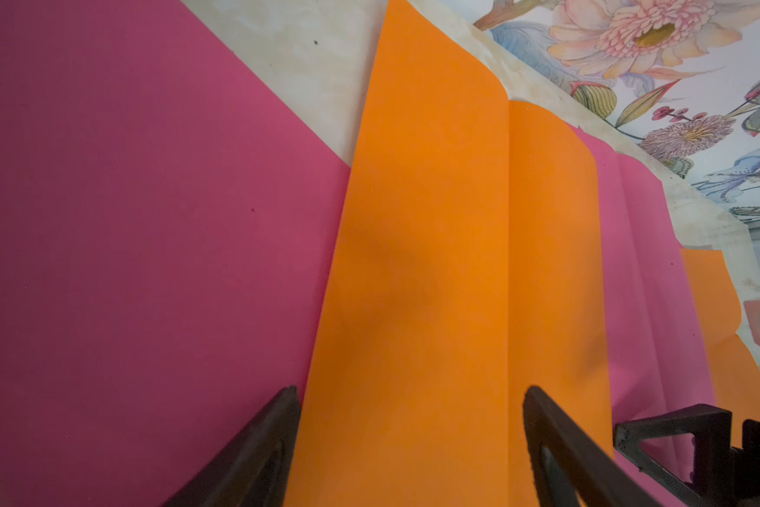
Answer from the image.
In the wrist camera view, aligning the jaws with the back pink sheet at <172, 189> takes a move of 3.0 inches to the left and 2.4 inches up.
Projected onto the approach axis, the distance from the fingertips to the orange sheet at <739, 384> comes to 6.4 inches.
The arm's lateral step to align the jaws with the orange sheet at <739, 384> is 14.5 inches to the right.
The estimated depth of the back pink sheet at <172, 189> from the camera is 3.6 inches.
